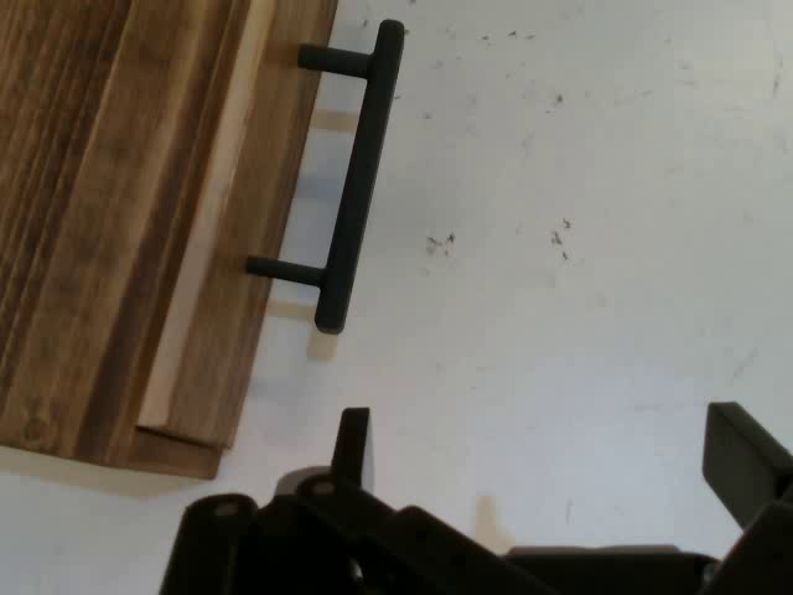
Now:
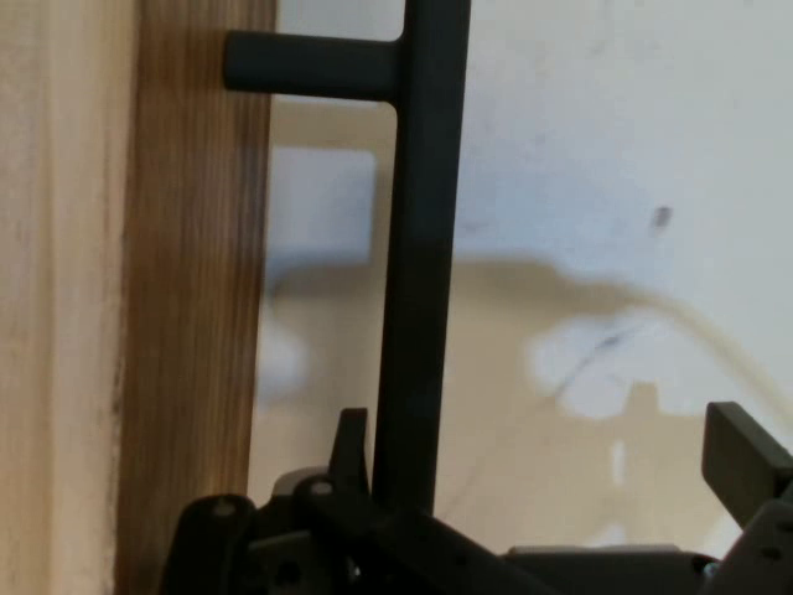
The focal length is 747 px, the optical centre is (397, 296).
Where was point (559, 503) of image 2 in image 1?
out of view
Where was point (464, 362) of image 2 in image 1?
[745, 285]
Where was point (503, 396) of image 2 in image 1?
[768, 305]
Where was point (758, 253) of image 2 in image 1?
out of view
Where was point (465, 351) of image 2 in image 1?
[745, 279]
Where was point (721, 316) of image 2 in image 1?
out of view
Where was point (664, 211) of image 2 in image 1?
out of view
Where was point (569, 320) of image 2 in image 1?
out of view
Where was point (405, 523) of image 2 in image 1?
on the gripper
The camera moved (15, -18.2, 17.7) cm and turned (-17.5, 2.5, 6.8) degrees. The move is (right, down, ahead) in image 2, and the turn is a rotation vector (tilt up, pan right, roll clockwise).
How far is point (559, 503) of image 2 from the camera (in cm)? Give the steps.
In image 1: out of view, so can't triangulate
Depth by eye ≈ 24.1 cm
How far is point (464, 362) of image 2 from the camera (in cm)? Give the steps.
In image 1: (745, 285)
Lens distortion: small
Without the rotation = (745, 285) rotated by (17.5, -2.5, -6.8) degrees = (708, 9)
Shift in y = 9 - 362 = -353 px
Pixels from centre = 9 - 296 = -287 px
Depth = (focal length × move down - pixels from centre × move ahead) / shift = (747 × (-18.2) - (-287) × 17.7) / (-353) = (-13595.4 - (-5079.9)) / (-353) = -8515.5 / (-353) = 24.1 cm
